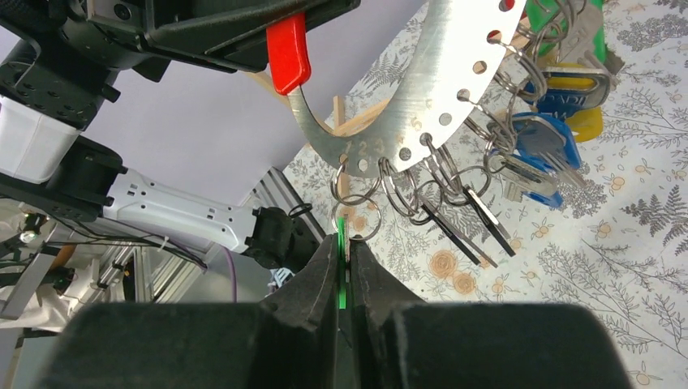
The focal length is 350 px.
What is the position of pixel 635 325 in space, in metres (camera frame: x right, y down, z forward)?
(0.282, 0.124, 0.339)

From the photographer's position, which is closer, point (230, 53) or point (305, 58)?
point (305, 58)

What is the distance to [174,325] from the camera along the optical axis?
3.3cm

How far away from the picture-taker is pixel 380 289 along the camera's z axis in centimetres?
8.6

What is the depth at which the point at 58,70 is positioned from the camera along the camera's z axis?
8.87 inches

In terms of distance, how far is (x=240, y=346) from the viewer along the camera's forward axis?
0.031 metres

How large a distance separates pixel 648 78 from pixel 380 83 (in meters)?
0.453

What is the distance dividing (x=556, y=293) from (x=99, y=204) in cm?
55.9

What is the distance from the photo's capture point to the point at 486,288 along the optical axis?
0.440 metres

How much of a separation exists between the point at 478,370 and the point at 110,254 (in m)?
1.533

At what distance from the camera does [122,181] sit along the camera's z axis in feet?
1.504

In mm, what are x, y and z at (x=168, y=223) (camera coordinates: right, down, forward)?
(-249, 34, 485)

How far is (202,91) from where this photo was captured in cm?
70.6

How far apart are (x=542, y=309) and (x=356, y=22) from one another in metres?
0.835

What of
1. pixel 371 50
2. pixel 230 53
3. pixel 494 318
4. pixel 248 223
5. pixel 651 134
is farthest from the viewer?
pixel 371 50

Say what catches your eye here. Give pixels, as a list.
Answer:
- flat silvery crescent-shaped metal keyring (423,89)
- thin green plastic key tag (341,293)

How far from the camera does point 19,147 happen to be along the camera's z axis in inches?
12.71

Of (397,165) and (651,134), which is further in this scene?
(651,134)
